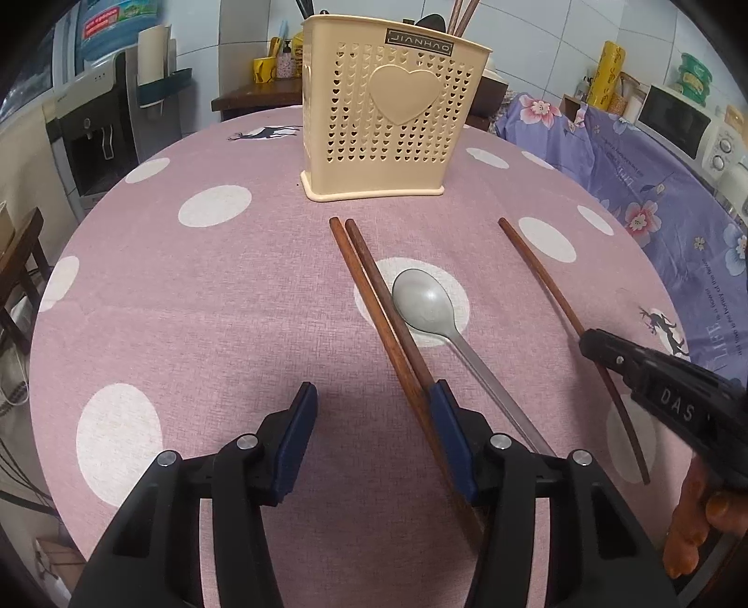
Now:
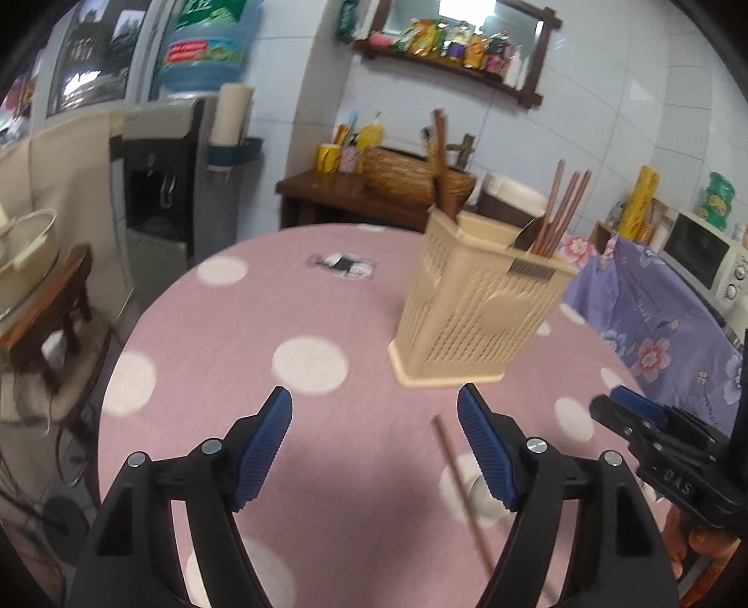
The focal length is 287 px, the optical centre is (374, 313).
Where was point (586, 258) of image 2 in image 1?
[550, 119]
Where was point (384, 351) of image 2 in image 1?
[296, 179]
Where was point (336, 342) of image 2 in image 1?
[246, 182]
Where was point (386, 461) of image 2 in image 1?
[284, 268]
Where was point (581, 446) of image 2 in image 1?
[565, 265]
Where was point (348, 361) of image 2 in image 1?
[254, 193]
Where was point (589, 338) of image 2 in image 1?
[560, 181]
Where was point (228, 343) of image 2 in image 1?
[143, 213]
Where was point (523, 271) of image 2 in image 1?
[410, 44]
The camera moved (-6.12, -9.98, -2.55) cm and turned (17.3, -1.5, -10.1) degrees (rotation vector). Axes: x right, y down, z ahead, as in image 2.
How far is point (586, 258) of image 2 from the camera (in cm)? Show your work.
In image 1: (550, 119)
Lens distortion: too large to triangulate
Depth by eye ≈ 69.7 cm
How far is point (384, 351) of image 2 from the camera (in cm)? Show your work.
In image 1: (296, 179)
Lens distortion: too large to triangulate
Depth by eye ≈ 30.4 cm
